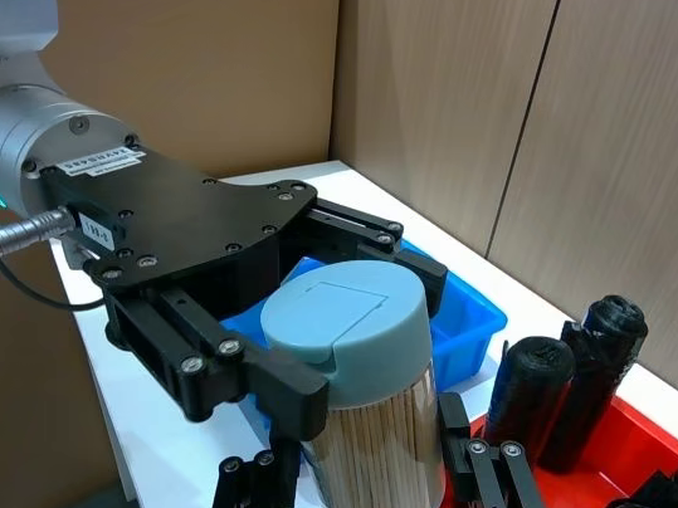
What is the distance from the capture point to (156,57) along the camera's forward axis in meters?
0.690

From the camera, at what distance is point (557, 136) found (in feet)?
1.808

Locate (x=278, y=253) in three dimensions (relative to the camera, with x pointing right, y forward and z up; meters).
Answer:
(-0.021, 0.176, 0.000)

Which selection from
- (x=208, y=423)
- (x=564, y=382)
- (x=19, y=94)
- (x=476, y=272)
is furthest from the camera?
(x=476, y=272)

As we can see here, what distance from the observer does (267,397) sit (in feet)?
0.405

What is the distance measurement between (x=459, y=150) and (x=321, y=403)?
59.8 centimetres

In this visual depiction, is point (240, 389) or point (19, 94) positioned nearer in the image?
point (240, 389)

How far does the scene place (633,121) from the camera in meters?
0.478

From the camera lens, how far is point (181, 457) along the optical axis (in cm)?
39.5

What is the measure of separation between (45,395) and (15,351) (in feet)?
0.362

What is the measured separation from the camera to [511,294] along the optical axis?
0.619 metres

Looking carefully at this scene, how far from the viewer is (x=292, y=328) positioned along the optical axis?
4.95 inches

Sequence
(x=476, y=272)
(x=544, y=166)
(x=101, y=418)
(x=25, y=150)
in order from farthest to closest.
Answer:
1. (x=101, y=418)
2. (x=476, y=272)
3. (x=544, y=166)
4. (x=25, y=150)

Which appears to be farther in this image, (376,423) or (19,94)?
(19,94)

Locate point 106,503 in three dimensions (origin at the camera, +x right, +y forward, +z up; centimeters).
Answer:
(-46.1, 98.6, -49.6)

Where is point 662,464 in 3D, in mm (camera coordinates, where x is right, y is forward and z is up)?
(242, 357, -158)

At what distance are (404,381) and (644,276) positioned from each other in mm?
483

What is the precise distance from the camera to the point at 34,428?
0.842 metres

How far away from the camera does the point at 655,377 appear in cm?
51.6

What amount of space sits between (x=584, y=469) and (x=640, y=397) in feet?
0.450

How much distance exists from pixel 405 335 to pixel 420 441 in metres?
0.037

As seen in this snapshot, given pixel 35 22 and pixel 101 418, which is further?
pixel 101 418

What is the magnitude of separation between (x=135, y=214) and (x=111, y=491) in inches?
41.27
